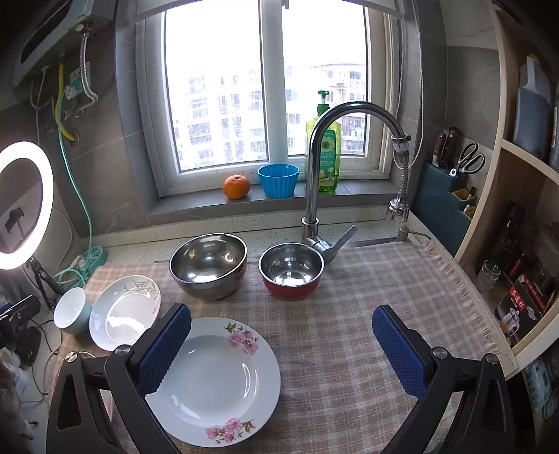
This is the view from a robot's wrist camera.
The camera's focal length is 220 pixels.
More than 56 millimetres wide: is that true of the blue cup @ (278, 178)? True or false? true
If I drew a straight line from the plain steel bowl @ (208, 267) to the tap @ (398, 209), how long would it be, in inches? approx. 15.7 inches
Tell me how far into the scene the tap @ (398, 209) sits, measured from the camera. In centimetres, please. approx. 39.0 centimetres
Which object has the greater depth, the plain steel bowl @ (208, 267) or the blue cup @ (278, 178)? the blue cup
